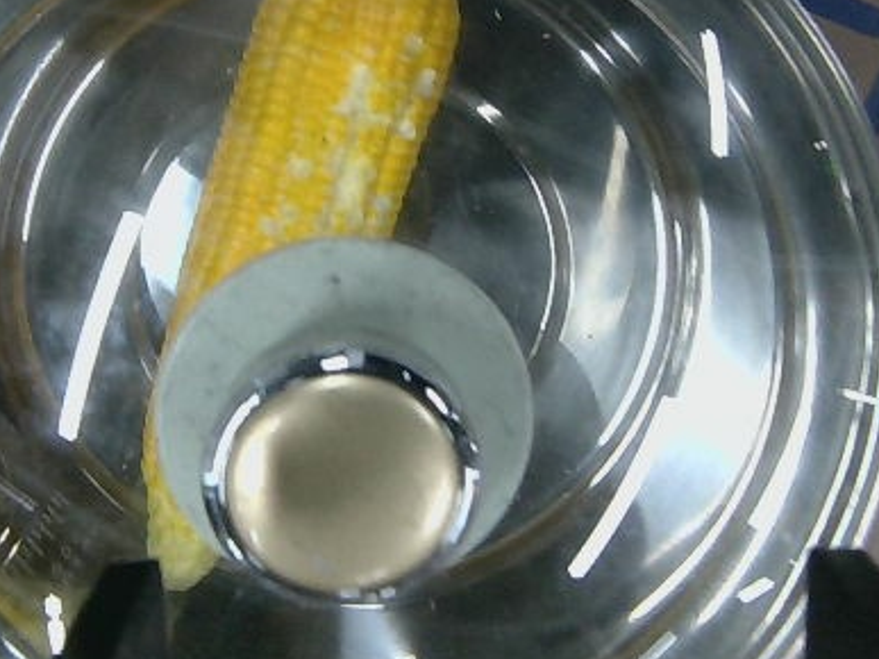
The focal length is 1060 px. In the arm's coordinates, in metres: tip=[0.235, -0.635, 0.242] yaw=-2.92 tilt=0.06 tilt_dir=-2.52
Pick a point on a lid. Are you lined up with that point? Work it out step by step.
Lid: at (646, 178)
Spot straight below the gripper: (468, 540)
Offset right in the image ≈ 0.065 m
Offset up in the image ≈ 0.049 m
Image right, in the arm's axes = (cos(yaw), sin(yaw)) = (cos(-2.92), sin(-2.92)) = (-0.976, -0.220)
Image up, in the arm's axes = (-sin(yaw), cos(yaw)) = (0.220, -0.976)
Move = offset right × image right + offset up × image up = 0.065 × (-0.976, -0.220) + 0.049 × (0.220, -0.976) = (-0.053, -0.062) m
Goal = tip + move = (0.235, -0.635) + (-0.053, -0.062) = (0.182, -0.697) m
Length of the move = √((-0.053)² + (-0.062)²) = 0.082 m
Lined up (within 0.02 m)? 0.082 ≥ 0.02, so no
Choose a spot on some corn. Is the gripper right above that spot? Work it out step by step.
Corn: at (353, 46)
Spot straight below the gripper: (468, 540)
Offset right in the image ≈ -0.016 m
Offset up in the image ≈ 0.086 m
Image right, in the arm's axes = (cos(yaw), sin(yaw)) = (cos(-2.92), sin(-2.92)) = (-0.976, -0.220)
Image up, in the arm's axes = (-sin(yaw), cos(yaw)) = (0.220, -0.976)
Move = offset right × image right + offset up × image up = -0.016 × (-0.976, -0.220) + 0.086 × (0.220, -0.976) = (0.035, -0.080) m
Goal = tip + move = (0.235, -0.635) + (0.035, -0.080) = (0.270, -0.715) m
Length of the move = √(0.035² + (-0.080)²) = 0.087 m
Lined up (within 0.02 m)? 0.087 ≥ 0.02, so no
